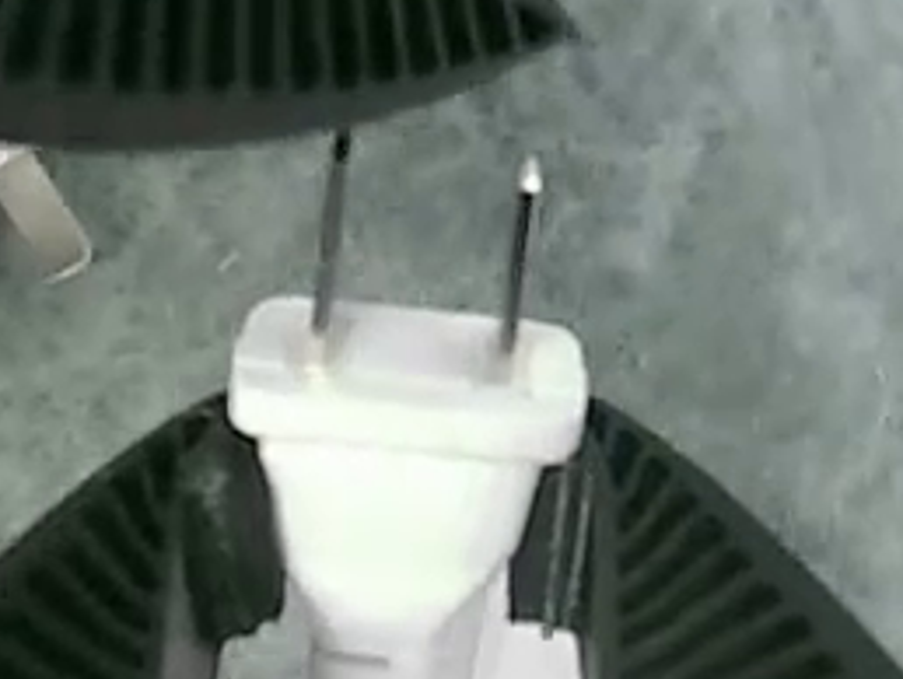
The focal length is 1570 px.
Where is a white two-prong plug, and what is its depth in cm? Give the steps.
Position in the image: (411, 428)
Opposite edges: (232, 396), (524, 531)
Span in pixels = √((524 - 232)² + (531 - 396)²) = 322 px
True span ≈ 2.5 cm
Distance from the camera = focal length · true span / span in pixels = 1570 · 2.5 / 322 = 12.2 cm
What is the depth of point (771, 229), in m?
0.235
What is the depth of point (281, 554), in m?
0.124
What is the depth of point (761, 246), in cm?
23.4
